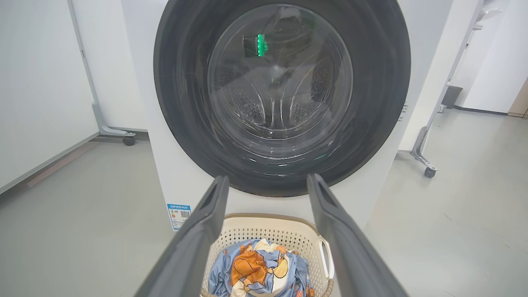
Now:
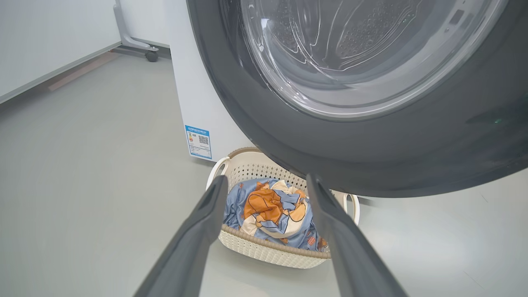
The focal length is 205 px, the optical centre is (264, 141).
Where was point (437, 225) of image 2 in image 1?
[414, 252]
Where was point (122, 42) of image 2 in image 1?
[100, 132]
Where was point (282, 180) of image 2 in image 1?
[263, 238]
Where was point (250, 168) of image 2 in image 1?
[232, 233]
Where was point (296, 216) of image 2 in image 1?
[280, 272]
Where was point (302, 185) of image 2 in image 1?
[283, 240]
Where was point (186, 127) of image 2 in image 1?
[168, 205]
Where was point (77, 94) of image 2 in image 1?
[57, 188]
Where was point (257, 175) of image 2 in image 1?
[240, 239]
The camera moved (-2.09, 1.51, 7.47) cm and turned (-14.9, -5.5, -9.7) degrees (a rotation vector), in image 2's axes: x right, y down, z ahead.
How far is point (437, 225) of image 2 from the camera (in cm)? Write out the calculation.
Same point in image 1: (414, 252)
Lens distortion: too large to triangulate
Depth by eye ≈ 51.9 cm
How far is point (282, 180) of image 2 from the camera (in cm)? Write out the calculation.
Same point in image 1: (263, 238)
Lens distortion: small
Corrected for the turn = (263, 238) rotated by (14.9, 5.5, 9.7) degrees = (271, 179)
Parallax in x = 271 - 282 = -11 px
Pixels from centre = 271 - 264 = 7 px
Depth = (focal length * move right - pixels from centre * move ahead) / parallax = (205 * (-2.09) - 7 * 7.47) / (-11) = (-428.45 - 52.29) / (-11) = -480.74 / (-11) = 43.7 cm
